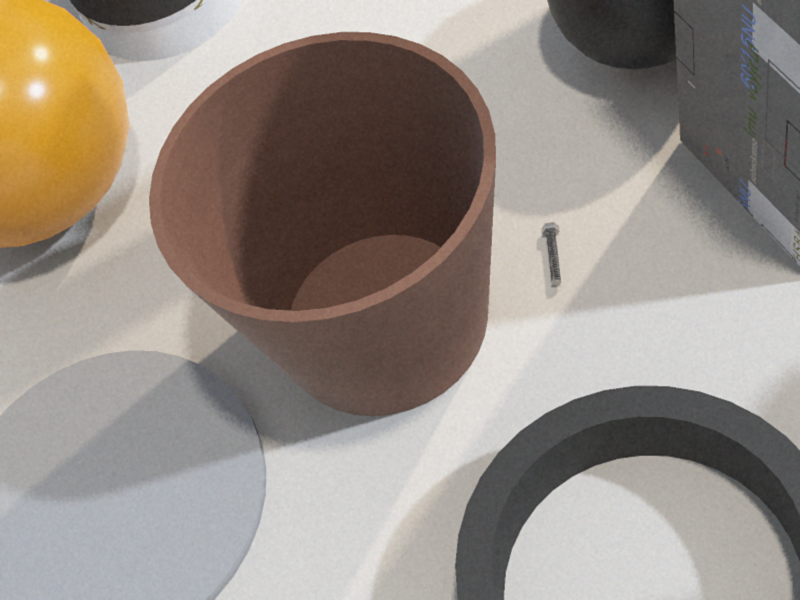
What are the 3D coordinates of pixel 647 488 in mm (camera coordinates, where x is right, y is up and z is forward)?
(66, -50, 362)

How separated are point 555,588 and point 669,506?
37 mm

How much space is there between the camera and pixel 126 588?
14.67 inches

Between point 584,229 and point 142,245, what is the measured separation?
0.14 metres

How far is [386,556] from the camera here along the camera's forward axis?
36.7 cm

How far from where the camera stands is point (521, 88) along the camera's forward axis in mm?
441

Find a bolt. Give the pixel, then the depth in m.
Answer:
(552,251), 0.402 m

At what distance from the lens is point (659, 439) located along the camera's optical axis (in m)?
0.36

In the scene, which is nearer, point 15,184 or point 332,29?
point 15,184

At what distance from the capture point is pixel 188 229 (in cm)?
35.7

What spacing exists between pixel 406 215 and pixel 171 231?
0.287ft

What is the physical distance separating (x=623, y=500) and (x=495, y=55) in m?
0.16

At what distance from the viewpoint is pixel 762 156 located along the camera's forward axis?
0.37 m

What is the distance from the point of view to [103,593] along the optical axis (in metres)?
0.37

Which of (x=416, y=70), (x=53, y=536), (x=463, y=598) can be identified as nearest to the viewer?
(x=463, y=598)

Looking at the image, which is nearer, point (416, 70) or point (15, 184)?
point (416, 70)

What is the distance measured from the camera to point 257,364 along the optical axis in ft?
1.33

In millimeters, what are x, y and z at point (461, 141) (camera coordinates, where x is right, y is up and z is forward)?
(16, 42, 361)
